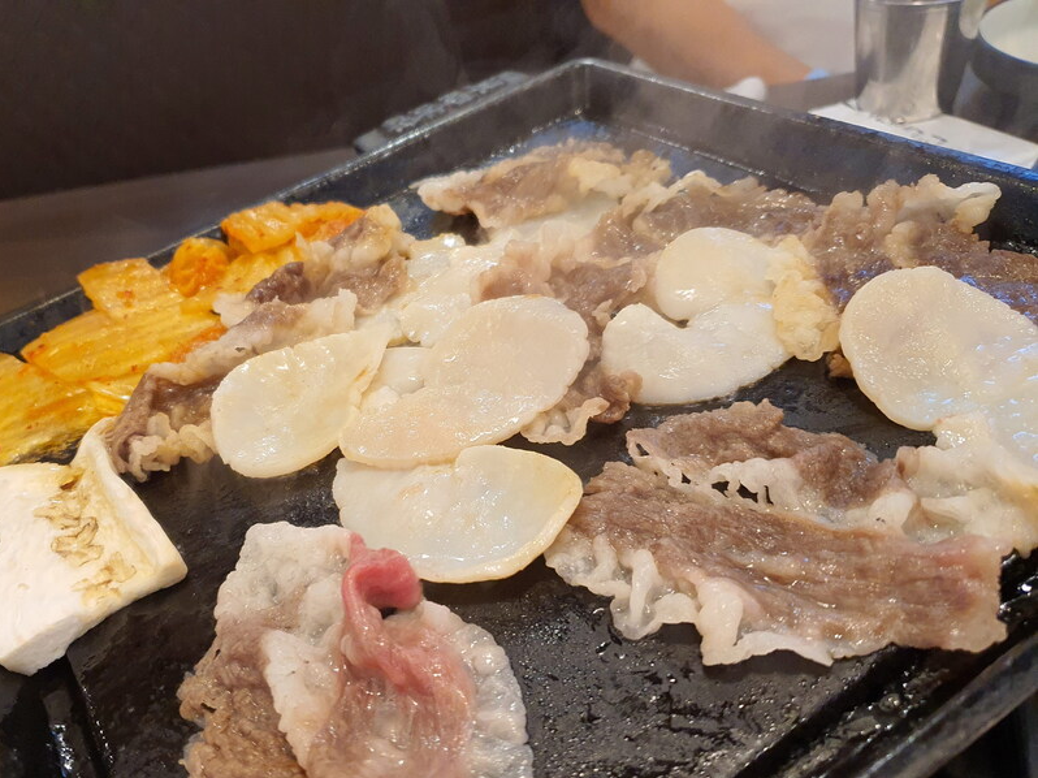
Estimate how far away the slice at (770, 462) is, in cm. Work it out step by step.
Endpoints: (630, 431), (915, 505)
Real size ≈ 8.3 cm
Apparent size = √((915 - 630)² + (505 - 431)²) = 294 px
Focal length ≈ 880 px
Depth = focal length × real size / apparent size = 880 × 8.3 / 294 = 24.8 cm
